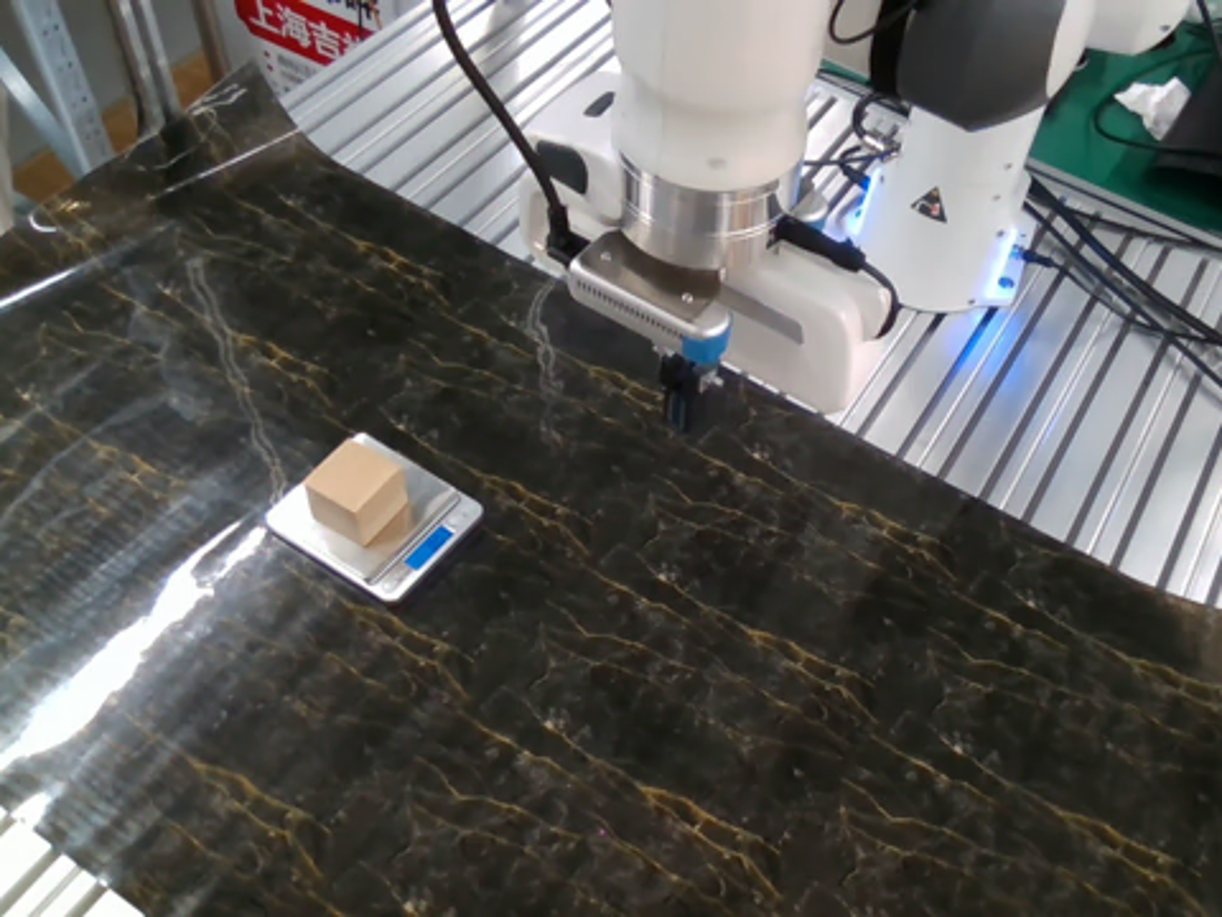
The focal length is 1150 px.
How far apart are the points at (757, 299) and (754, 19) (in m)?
0.150
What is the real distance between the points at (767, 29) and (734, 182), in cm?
7.3
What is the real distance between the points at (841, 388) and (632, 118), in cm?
16.2
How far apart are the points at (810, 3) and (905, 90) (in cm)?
8.6
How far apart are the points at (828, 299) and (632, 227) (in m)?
0.096
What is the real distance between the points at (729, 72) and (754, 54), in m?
0.012
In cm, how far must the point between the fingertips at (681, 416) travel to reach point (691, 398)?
3.5
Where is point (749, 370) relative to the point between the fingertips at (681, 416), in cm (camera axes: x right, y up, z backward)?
4.1, 2.0, 9.9
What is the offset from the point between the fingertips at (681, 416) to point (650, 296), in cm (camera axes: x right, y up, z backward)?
-1.0, 5.8, 9.5
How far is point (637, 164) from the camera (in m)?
0.493
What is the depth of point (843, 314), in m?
0.533
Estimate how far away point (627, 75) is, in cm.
46.3
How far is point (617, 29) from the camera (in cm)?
45.4
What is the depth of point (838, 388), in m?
0.558
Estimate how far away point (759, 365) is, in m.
0.578
